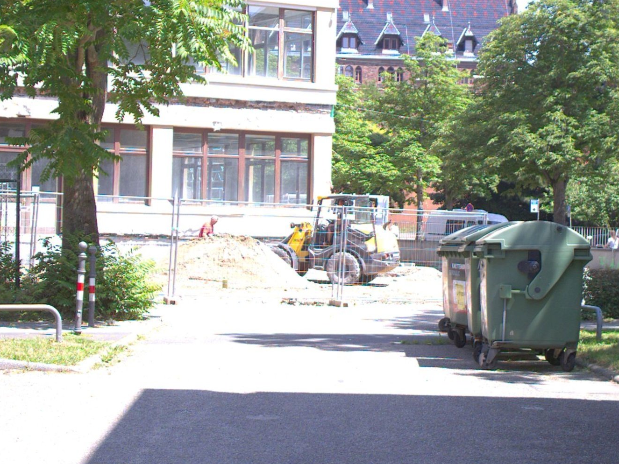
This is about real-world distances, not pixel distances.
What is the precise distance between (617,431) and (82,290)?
1183cm

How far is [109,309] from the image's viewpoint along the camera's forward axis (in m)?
21.6

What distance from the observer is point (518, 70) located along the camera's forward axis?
6185 cm

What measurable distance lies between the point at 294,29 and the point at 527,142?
40.5 feet

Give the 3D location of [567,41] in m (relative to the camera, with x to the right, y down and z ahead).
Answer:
(10.49, -7.70, 65.00)

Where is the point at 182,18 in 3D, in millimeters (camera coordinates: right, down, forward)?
(-1530, -2561, 19296)

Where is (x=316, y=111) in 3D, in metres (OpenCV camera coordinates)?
(0.22, -3.98, 53.31)

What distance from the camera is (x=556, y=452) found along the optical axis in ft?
33.4

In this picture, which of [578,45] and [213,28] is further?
[578,45]

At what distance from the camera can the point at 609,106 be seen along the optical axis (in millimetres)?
63717

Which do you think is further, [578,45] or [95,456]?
[578,45]

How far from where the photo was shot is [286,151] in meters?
53.2

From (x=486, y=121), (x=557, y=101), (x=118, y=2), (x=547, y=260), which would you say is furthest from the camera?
(x=486, y=121)

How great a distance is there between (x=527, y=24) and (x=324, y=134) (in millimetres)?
11970

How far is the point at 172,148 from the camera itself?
50.9 meters

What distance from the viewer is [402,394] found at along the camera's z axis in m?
13.0

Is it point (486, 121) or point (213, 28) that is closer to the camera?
point (213, 28)

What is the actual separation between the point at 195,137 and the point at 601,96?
16.9 meters

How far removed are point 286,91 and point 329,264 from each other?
34.1ft

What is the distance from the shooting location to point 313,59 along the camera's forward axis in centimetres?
5541

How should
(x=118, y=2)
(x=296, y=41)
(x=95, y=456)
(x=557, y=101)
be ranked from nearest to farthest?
(x=95, y=456), (x=118, y=2), (x=296, y=41), (x=557, y=101)

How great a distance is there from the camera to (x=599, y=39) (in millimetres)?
61095

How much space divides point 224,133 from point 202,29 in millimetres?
32642
